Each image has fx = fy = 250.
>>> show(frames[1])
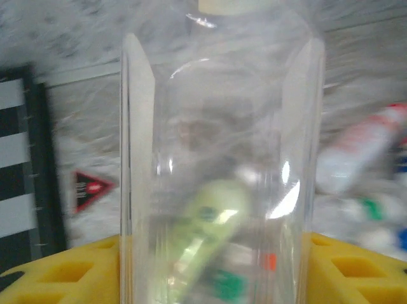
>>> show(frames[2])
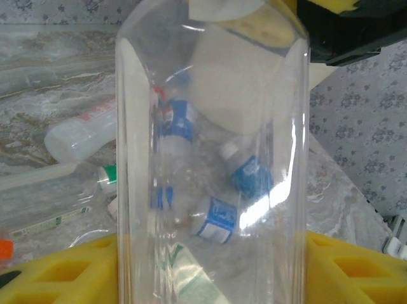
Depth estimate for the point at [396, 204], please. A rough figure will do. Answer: about 25 inches
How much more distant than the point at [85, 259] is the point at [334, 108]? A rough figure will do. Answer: about 23 inches
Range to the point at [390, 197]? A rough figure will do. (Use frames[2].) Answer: about 25 inches
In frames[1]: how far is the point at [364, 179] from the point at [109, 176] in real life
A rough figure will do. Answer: about 15 inches
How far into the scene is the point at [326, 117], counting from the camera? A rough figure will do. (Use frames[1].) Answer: about 16 inches
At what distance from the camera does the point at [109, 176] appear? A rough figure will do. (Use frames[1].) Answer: about 13 inches
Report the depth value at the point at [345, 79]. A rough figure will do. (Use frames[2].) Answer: about 25 inches
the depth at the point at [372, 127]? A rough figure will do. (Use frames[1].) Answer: about 14 inches
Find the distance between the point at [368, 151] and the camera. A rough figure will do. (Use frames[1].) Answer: about 13 inches
